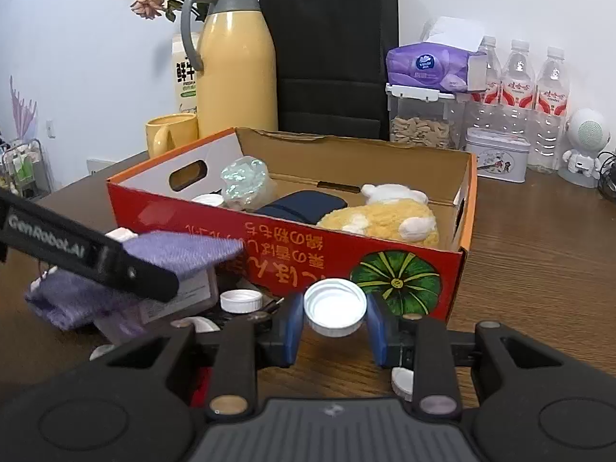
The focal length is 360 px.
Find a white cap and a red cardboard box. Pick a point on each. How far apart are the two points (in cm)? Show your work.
White cap: at (237, 301), depth ≈ 23.5 cm
Red cardboard box: at (287, 256), depth ≈ 24.2 cm
Gap in the image plane ≈ 4.7 cm
Depth gap = 24.2 − 23.5 = 0.7 cm
Total distance = √(gap in the image plane² + depth gap²) = √(4.7² + 0.7²) = 4.8 cm
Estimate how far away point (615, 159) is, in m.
0.483
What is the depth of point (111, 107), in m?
1.017
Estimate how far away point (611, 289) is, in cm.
26.3
